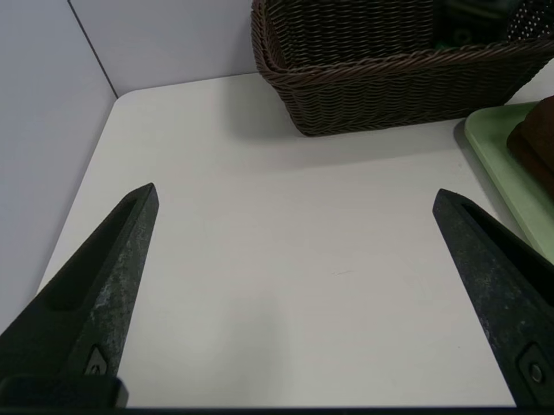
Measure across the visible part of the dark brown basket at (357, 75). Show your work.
Physical size ≈ 26.3 cm
Opposite edges: (257, 67), (541, 67)
Size in pixels = 541 - 257 = 284 px
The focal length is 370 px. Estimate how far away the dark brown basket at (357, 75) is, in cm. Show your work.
Depth = focal length · physical size / size in pixels = 370 · 26.3 / 284 = 34.3 cm
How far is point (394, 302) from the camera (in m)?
0.284
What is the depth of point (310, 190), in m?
0.370
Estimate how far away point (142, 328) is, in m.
0.301
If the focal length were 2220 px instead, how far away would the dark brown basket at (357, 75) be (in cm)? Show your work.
Depth = focal length · physical size / size in pixels = 2220 · 26.3 / 284 = 205.6 cm
